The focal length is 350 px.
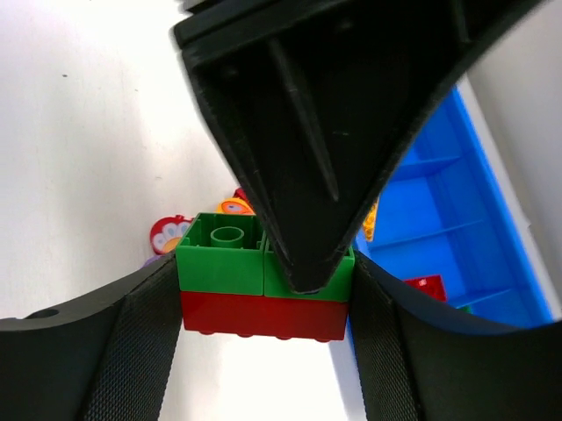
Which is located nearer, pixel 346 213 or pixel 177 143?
pixel 346 213

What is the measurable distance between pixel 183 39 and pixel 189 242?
78 mm

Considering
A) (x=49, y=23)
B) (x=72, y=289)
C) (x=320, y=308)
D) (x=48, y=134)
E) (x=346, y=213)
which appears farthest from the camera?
(x=49, y=23)

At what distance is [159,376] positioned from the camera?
4.46 inches

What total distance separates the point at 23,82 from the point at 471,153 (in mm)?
513

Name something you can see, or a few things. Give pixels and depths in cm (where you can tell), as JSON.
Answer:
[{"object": "tray", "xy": [438, 193], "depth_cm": 45.7}, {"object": "red lego", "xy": [428, 287]}]

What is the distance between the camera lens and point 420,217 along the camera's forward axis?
1.464 ft

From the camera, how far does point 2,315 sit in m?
0.306

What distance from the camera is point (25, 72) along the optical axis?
0.375m

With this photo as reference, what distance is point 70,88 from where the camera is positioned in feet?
1.256

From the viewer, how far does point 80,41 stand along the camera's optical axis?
402 millimetres

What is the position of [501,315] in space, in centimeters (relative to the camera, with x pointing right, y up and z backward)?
(25.9, -11.7, -40.0)

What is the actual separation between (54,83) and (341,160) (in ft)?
1.354

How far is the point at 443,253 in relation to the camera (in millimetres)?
439

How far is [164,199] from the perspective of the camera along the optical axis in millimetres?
373

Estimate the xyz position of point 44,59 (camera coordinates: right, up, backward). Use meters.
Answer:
(-0.268, 0.177, -0.384)

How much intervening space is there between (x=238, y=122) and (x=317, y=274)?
54 millimetres

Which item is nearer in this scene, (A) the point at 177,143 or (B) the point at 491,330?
(B) the point at 491,330
